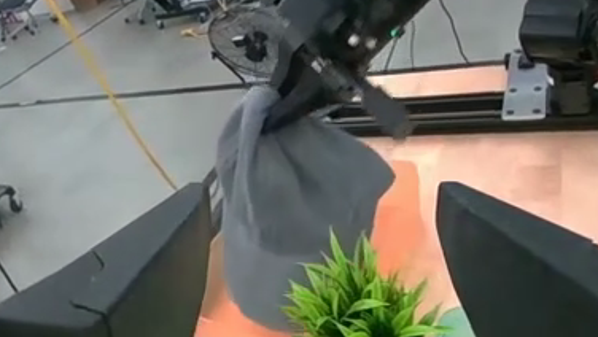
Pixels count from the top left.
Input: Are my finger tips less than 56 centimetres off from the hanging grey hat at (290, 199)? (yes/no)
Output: yes
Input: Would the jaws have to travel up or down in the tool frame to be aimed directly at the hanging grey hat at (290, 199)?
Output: down
